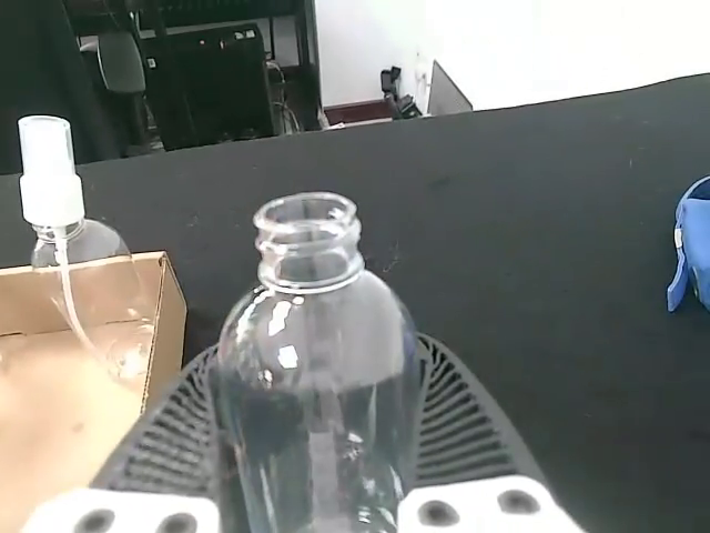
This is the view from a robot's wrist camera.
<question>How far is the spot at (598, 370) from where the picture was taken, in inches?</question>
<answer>10.6 in</answer>
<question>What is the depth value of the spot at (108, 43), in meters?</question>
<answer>0.906 m</answer>
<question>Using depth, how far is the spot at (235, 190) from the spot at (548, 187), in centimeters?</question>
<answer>23.8 cm</answer>
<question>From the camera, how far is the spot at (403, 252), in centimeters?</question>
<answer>33.7 cm</answer>
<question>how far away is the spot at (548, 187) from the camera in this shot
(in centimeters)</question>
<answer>37.3 cm</answer>
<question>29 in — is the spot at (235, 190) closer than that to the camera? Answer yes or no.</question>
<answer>yes</answer>
